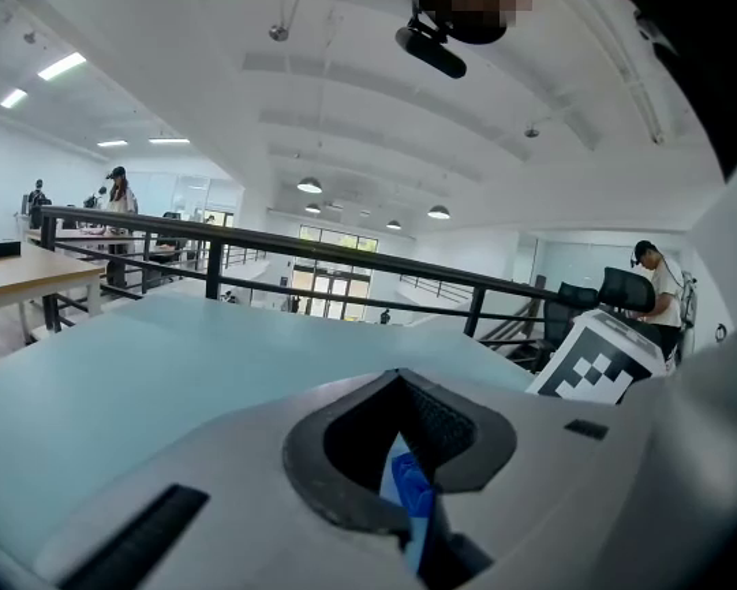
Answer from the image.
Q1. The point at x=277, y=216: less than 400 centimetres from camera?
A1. no

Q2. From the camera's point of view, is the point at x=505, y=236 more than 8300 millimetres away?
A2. no

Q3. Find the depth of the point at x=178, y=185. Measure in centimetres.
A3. 351.6 centimetres

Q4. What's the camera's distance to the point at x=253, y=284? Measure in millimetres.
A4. 869 millimetres

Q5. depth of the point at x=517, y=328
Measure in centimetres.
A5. 335.2 centimetres

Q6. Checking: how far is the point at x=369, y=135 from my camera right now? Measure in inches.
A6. 142.6 inches

